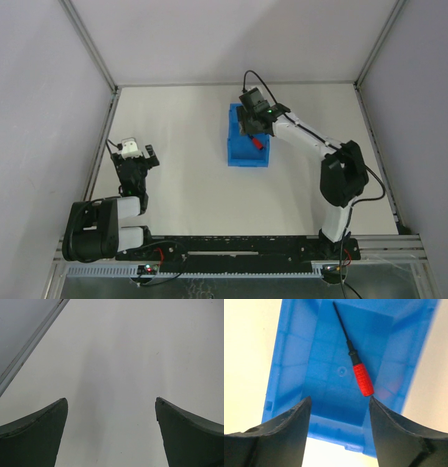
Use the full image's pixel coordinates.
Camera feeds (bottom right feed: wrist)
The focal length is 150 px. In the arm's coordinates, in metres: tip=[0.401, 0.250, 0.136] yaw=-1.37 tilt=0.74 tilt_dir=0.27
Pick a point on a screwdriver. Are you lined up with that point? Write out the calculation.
Screwdriver: pixel (363, 379)
Spot straight below the gripper: (344, 382)
Gap right in the image ≈ 0.030 m
Gap up in the image ≈ 0.008 m
Image right, in the arm's axes = (cos(yaw), sin(yaw)) = (cos(-1.37), sin(-1.37)) = (0.199, -0.980)
Image up, in the arm's axes = (-sin(yaw), cos(yaw)) = (0.980, 0.199)
Move = gap right × image right + gap up × image up = 0.030 × (0.199, -0.980) + 0.008 × (0.980, 0.199) = (0.014, -0.028) m
Goal = tip + move = (0.401, 0.250) + (0.014, -0.028) = (0.415, 0.222) m
Distance to move = √(0.014² + (-0.028)²) = 0.031 m
Lined up (within 0.02 m)? 0.031 ≥ 0.02, so no
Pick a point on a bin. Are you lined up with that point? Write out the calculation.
Bin: pixel (297, 355)
Spot straight below the gripper: (344, 382)
Gap right in the image ≈ -0.062 m
Gap up in the image ≈ 0.045 m
Image right, in the arm's axes = (cos(yaw), sin(yaw)) = (cos(-1.37), sin(-1.37)) = (0.199, -0.980)
Image up, in the arm's axes = (-sin(yaw), cos(yaw)) = (0.980, 0.199)
Move = gap right × image right + gap up × image up = -0.062 × (0.199, -0.980) + 0.045 × (0.980, 0.199) = (0.032, 0.070) m
Goal = tip + move = (0.401, 0.250) + (0.032, 0.070) = (0.433, 0.320) m
Distance to move = √(0.032² + 0.070²) = 0.077 m
Lined up (within 0.02 m)? 0.077 ≥ 0.02, so no
